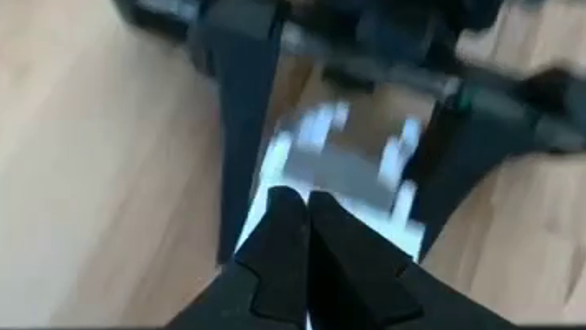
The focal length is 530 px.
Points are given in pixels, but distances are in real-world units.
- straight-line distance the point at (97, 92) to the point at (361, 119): 4.3 inches
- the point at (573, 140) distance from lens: 7.2 inches
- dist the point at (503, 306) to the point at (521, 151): 2.7 inches
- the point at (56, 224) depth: 7.5 inches
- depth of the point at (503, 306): 8.3 inches
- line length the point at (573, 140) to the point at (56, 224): 7.2 inches
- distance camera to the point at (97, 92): 8.2 inches
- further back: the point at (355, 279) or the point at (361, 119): the point at (361, 119)
